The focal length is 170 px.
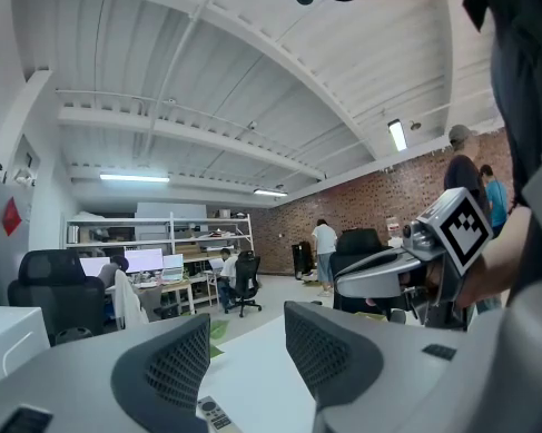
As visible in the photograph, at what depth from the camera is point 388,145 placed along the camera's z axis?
10.728ft

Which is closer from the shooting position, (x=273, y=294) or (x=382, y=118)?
(x=382, y=118)

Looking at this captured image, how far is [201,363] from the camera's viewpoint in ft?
0.233

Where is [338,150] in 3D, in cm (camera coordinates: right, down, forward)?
(146.0, -138.7, 339.6)

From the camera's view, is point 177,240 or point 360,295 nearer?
point 360,295

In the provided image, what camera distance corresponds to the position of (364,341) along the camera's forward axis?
0.167ft

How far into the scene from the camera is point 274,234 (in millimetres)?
5754

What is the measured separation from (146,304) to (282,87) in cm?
277.8

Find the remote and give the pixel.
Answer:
(219, 421)

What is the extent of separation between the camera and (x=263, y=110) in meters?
2.155

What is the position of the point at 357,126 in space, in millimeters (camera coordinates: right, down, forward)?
(1490, -1507, 2546)

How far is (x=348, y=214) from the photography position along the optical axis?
13.642 feet

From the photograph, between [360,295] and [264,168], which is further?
[264,168]

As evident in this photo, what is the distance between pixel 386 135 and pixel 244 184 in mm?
3597

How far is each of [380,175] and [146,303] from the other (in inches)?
183.71

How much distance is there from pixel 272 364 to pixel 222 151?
313.2 cm

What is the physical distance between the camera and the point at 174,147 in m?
2.429

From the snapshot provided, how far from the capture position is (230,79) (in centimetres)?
156.0
